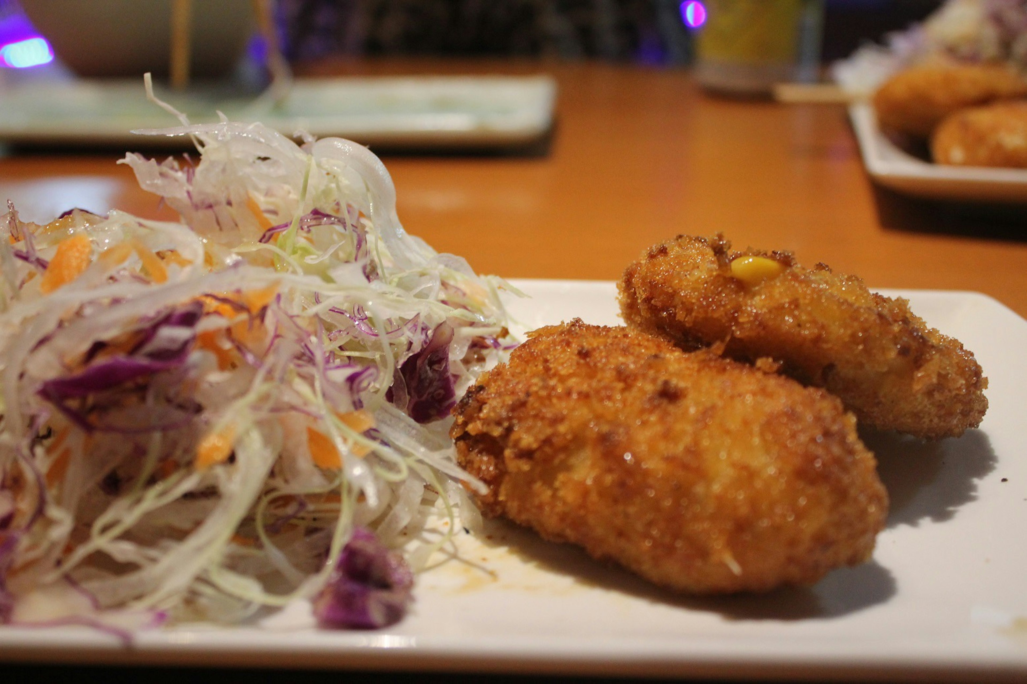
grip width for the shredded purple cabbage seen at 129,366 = 0.4 in
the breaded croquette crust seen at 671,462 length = 3.2 in
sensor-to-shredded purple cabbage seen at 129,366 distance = 8.1 in
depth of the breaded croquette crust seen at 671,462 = 8.1 in
